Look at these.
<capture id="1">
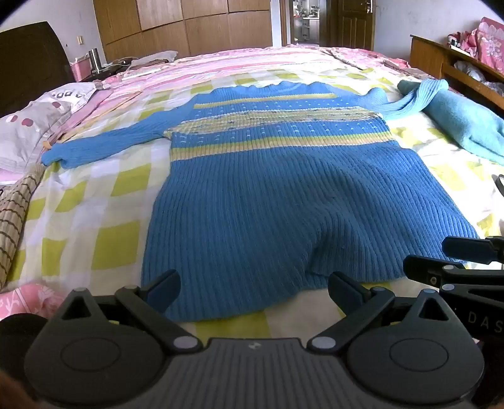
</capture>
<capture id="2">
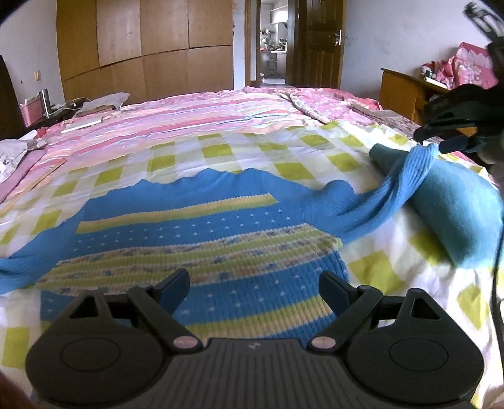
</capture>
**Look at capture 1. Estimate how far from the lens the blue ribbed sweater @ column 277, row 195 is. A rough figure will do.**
around 0.23 m

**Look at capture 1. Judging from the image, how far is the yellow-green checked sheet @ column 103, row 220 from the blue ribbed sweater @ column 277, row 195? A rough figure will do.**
around 0.21 m

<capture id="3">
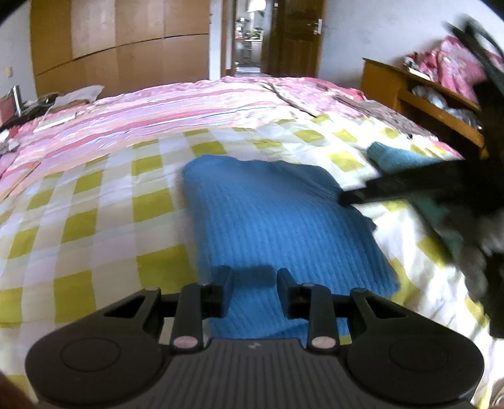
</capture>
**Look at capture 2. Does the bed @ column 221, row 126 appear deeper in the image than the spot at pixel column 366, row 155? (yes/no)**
yes

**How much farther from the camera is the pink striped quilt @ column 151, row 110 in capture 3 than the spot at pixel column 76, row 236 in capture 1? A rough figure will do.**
0.41 m

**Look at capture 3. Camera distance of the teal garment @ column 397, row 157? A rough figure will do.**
around 0.36 m

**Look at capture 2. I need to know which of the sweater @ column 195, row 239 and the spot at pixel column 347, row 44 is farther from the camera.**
the spot at pixel column 347, row 44

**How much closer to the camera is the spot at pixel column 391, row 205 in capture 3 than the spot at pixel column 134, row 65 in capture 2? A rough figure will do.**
1.27 m

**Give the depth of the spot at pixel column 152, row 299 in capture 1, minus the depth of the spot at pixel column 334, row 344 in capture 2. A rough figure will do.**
0.04 m

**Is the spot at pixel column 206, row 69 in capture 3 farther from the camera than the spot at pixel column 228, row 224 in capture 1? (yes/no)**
yes

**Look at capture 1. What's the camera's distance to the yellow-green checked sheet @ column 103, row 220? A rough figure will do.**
around 0.24 m

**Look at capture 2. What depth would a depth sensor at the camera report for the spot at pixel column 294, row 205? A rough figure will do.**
around 0.30 m

